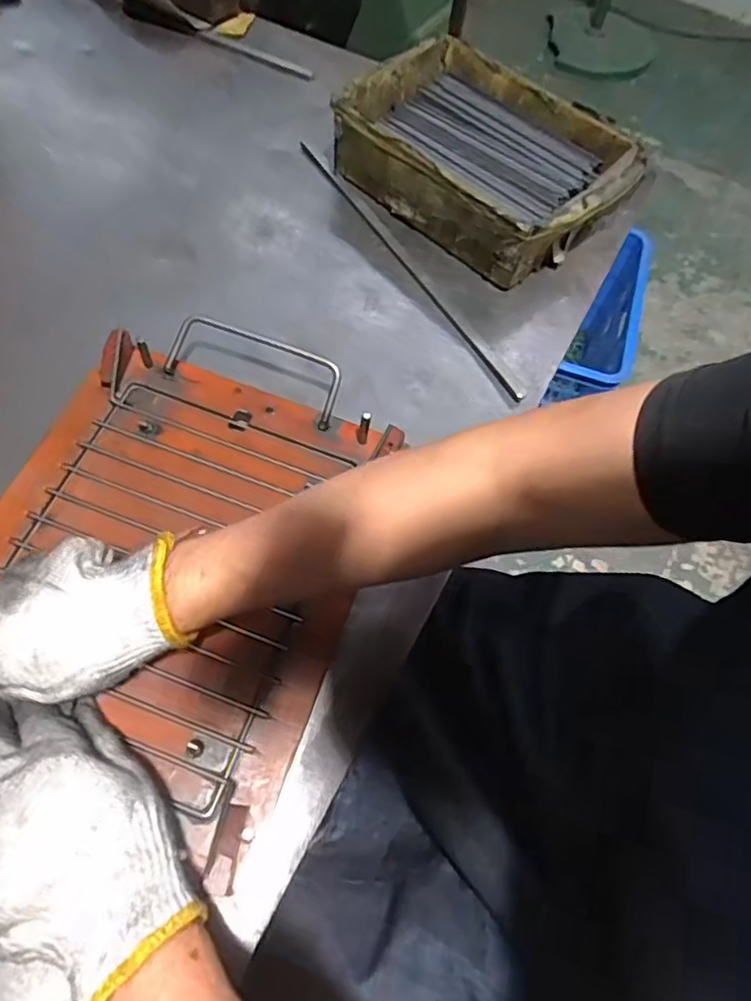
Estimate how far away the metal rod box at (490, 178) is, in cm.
61.5
